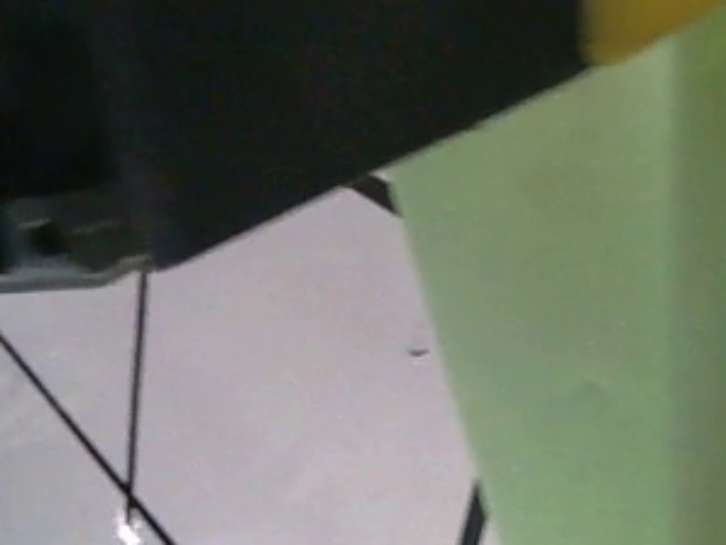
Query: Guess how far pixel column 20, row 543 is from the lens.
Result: approx. 298 millimeters
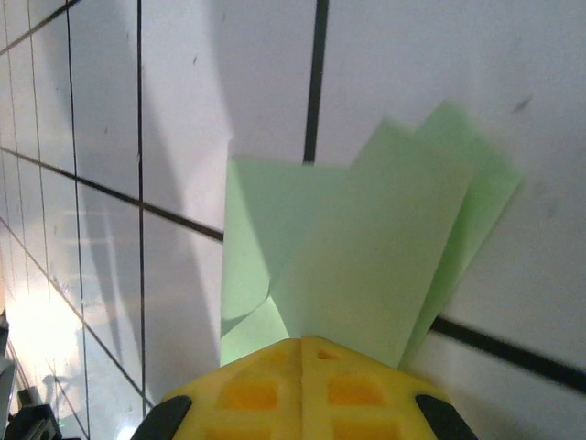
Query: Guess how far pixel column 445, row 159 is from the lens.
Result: approx. 66 millimeters
